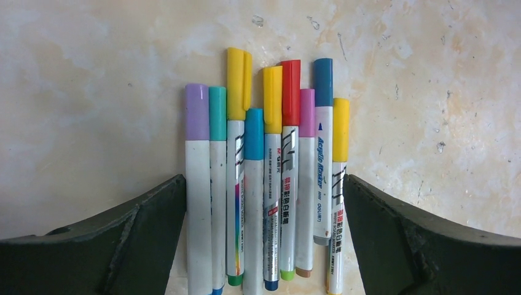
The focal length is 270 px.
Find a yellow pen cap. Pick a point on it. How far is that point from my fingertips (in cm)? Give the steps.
Where the fingertips would meet: at (264, 182), depth ≈ 14.9 cm
Yellow pen cap: at (272, 73), depth ≈ 15.5 cm
Forward = object depth - fingertip depth = 15.5 - 14.9 = 0.6 cm
Right of the fingertips ≈ 0.4 cm
Down from the fingertips ≈ -6.2 cm
Straight-line distance = √(forward² + right² + down²) = √(0.6² + 0.4² + (-6.2)²) = 6.2 cm
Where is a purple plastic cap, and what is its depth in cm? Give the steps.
Location: (196, 90)
Edges: (197, 83), (197, 140)
Apparent span = 140 - 83 = 57 px
Real span ≈ 3.0 cm
Distance = focal length · real span / apparent span = 270 · 3.0 / 57 = 14.2 cm
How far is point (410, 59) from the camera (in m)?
0.200
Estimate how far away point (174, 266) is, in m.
0.157
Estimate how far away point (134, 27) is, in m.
0.140
